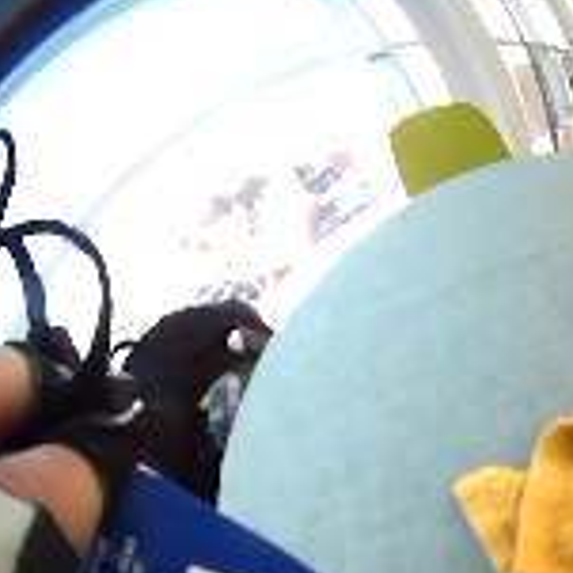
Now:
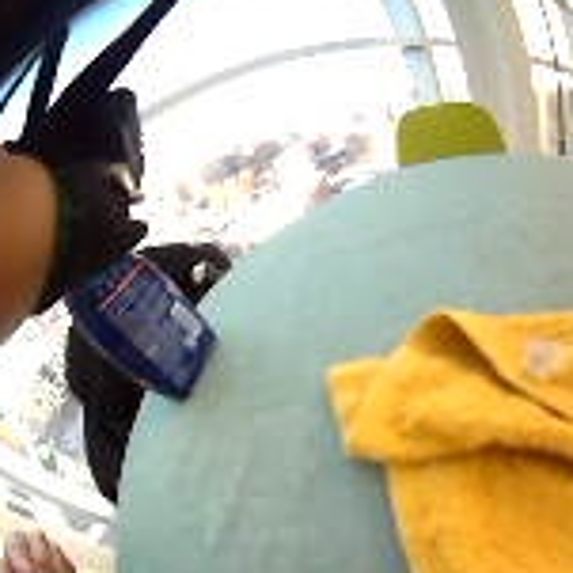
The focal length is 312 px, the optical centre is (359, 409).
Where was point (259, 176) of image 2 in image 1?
[252, 209]
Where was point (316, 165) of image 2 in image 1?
[306, 187]
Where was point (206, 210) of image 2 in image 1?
[208, 252]
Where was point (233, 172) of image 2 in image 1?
[226, 210]
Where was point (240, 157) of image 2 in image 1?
[230, 194]
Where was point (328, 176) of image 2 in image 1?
[319, 197]
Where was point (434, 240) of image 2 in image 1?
[510, 291]
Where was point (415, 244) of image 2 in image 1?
[490, 298]
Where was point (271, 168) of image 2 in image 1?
[261, 199]
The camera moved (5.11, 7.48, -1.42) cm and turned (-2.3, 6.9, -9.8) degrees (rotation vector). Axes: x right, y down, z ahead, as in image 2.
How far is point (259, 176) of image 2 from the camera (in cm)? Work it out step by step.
Same point in image 1: (252, 209)
Lens distortion: too large to triangulate
Depth ≈ 259.2 cm
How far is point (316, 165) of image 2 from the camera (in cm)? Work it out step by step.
Same point in image 1: (306, 187)
Lens distortion: too large to triangulate
Depth ≈ 265.1 cm
